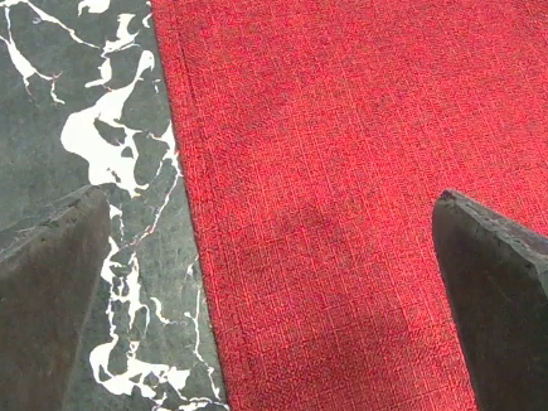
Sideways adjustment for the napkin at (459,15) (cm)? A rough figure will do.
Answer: For the fingers to line up with the napkin at (459,15), the hand should shift 8 cm to the right.
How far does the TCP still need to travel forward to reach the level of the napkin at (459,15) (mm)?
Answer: The approach depth from the fingertips to the napkin at (459,15) is about 108 mm.
